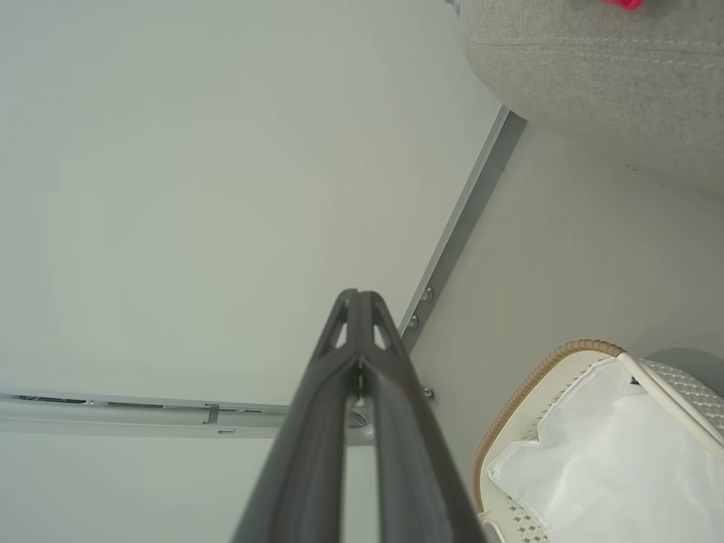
(1) Range to pixel (614, 37) (centimeters)? A rough figure will do.
Solution: approximately 21 cm
(2) Range to pixel (507, 117) (centimeters)? A rough figure will do.
Solution: approximately 75 cm
(3) Range to the seat at (658, 84) (centimeters)? A rough figure will do.
Solution: approximately 20 cm
(4) Range to pixel (598, 62) (centimeters)? A rough figure will do.
Solution: approximately 23 cm
